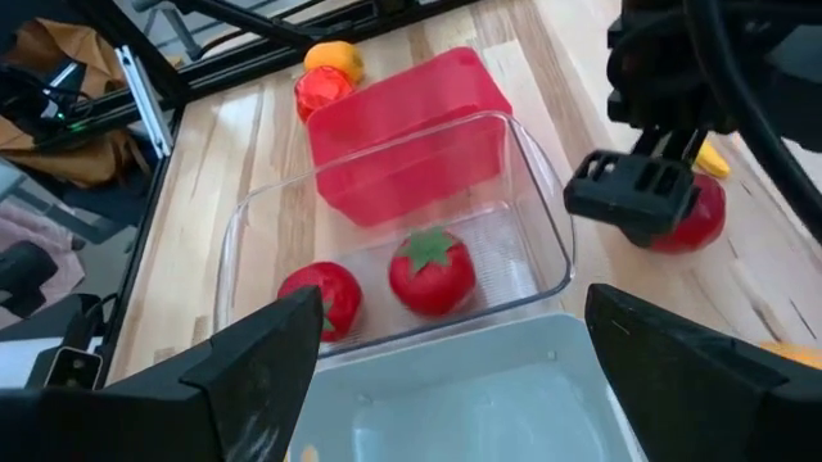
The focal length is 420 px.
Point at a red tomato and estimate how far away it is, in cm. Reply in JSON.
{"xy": [324, 275], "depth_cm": 33.2}
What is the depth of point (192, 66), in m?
0.655
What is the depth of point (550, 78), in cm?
45.3
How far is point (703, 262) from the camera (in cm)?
31.0
